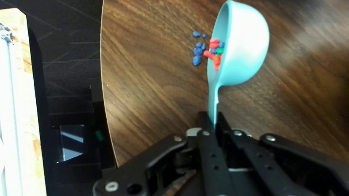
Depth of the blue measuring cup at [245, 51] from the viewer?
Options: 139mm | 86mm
139mm
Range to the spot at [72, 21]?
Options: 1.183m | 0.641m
1.183m
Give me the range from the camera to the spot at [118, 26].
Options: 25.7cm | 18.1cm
18.1cm
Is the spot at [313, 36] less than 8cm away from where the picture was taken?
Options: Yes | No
No
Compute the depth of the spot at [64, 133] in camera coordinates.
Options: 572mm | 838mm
572mm
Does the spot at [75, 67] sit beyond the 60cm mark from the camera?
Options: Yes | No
Yes
